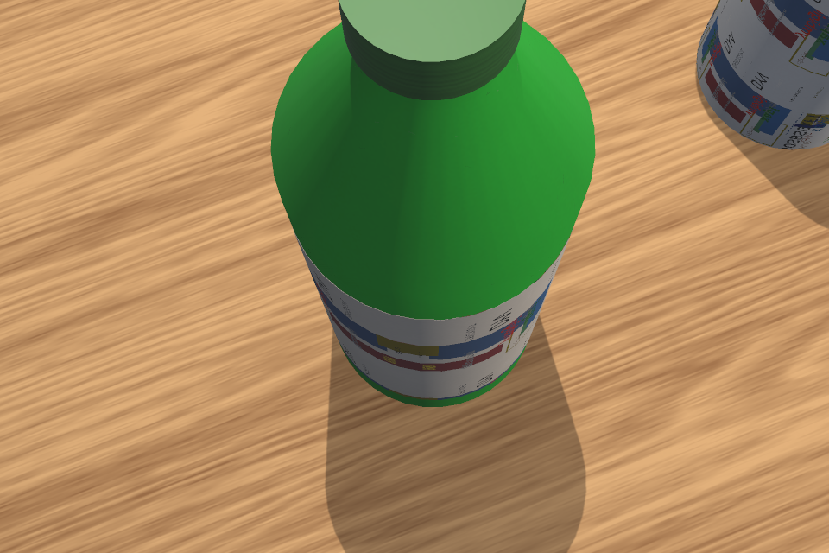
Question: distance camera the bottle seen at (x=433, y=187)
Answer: 19 cm.

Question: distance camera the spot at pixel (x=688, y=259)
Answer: 36 cm.

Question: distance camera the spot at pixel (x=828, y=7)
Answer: 28 cm.

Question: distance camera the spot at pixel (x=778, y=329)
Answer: 35 cm.

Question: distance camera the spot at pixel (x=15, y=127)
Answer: 38 cm.

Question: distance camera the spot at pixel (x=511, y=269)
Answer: 21 cm.

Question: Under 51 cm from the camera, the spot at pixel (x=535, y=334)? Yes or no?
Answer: Yes

